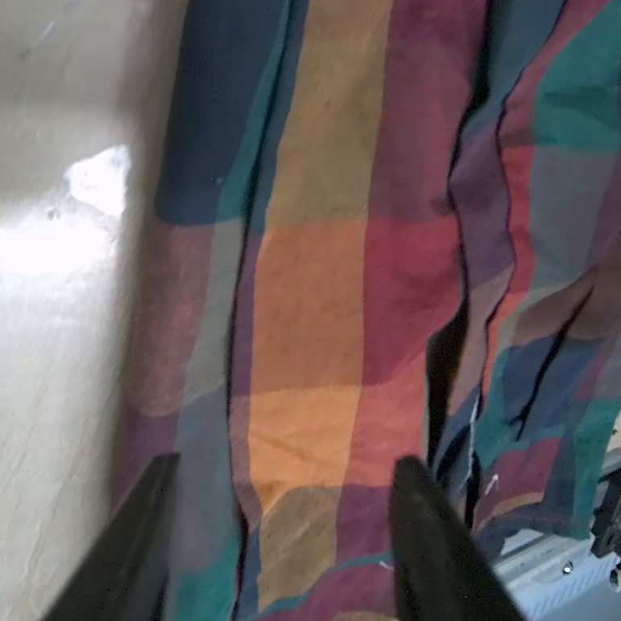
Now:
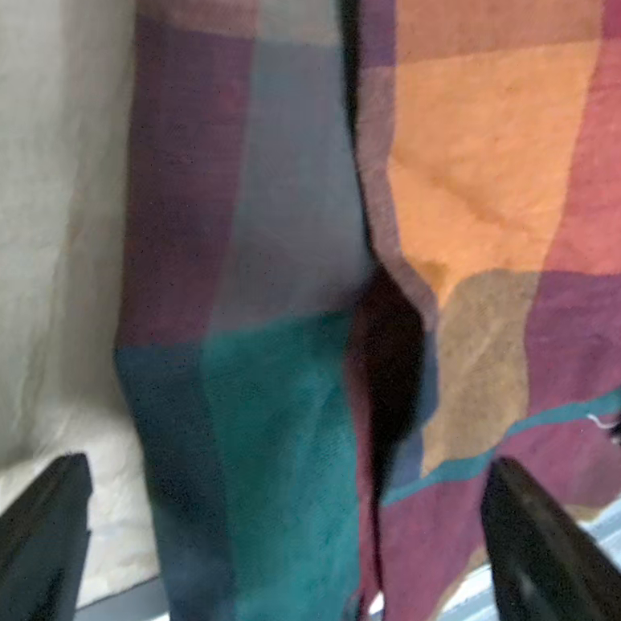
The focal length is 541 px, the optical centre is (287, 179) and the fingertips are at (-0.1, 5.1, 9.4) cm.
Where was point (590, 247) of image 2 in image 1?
[369, 473]
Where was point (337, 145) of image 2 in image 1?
[220, 432]
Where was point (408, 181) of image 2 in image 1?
[258, 445]
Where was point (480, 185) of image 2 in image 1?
[300, 447]
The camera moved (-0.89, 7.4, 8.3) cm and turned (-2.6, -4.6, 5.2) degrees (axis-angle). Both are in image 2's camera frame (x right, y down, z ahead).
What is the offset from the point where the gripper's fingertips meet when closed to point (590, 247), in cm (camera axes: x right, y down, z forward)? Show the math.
In image 1: (369, 473)
Lens distortion: small, but non-square pixels can throw off triangulation
Depth by eye: about 11.6 cm
Right of the camera = (x - centre x) * depth / focal length = (590 - 287) * 11.6 / 541 = 6.5 cm
Down from the camera = (y - centre y) * depth / focal length = (247 - 179) * 11.6 / 541 = 1.5 cm
Offset = (right, down, depth) - fingertips = (6.5, 1.5, 11.6) - (-0.1, 5.1, 9.4) = (6.6, -3.6, 2.2) cm
Between the fingers? no
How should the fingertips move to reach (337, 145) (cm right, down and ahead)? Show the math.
In image 1: (220, 432)
Lens distortion: small, but non-square pixels can throw off triangulation
Depth by eye: about 8.9 cm
Right of the camera = (x - centre x) * depth / focal length = (337 - 287) * 8.9 / 541 = 0.8 cm
Down from the camera = (y - centre y) * depth / focal length = (145 - 179) * 8.9 / 541 = -0.6 cm
Offset = (right, down, depth) - fingertips = (0.8, -0.6, 8.9) - (-0.1, 5.1, 9.4) = (0.9, -5.7, -0.5) cm
Between the fingers? no
